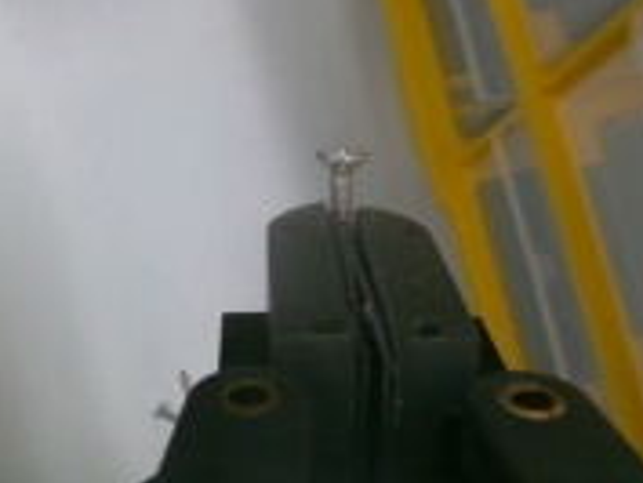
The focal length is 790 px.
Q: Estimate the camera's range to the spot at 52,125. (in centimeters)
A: about 37.4 cm
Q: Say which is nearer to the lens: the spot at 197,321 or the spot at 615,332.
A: the spot at 615,332
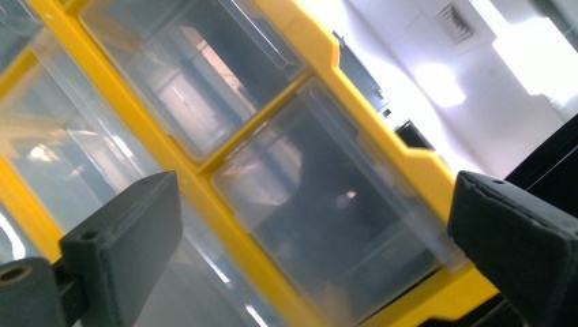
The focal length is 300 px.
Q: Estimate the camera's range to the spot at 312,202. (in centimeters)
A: about 15.8 cm
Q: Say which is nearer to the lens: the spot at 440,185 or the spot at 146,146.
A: the spot at 440,185
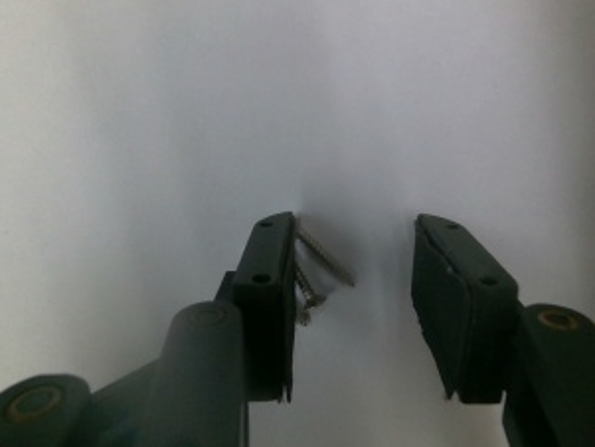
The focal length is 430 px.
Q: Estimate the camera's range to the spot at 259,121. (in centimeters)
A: about 11.0 cm
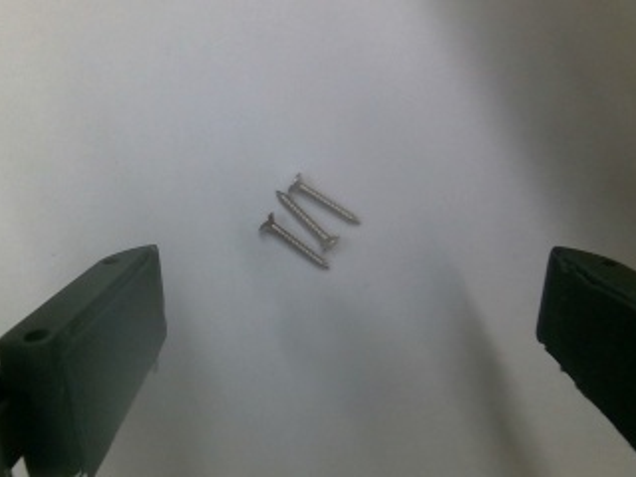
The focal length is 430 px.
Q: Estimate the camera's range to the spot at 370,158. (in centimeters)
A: about 13.6 cm
